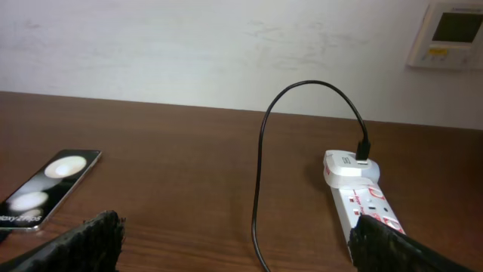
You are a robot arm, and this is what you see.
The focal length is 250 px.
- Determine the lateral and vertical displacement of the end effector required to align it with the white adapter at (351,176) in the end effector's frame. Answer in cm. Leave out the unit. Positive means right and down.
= +15.7, +12.5
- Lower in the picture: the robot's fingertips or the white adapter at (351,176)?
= the robot's fingertips
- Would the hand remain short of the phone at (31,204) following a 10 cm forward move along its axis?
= yes
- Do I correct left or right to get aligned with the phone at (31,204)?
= left
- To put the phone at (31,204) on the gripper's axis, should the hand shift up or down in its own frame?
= down
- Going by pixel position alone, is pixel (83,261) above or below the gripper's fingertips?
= below
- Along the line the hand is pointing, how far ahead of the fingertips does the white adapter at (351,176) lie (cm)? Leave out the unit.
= 21.9
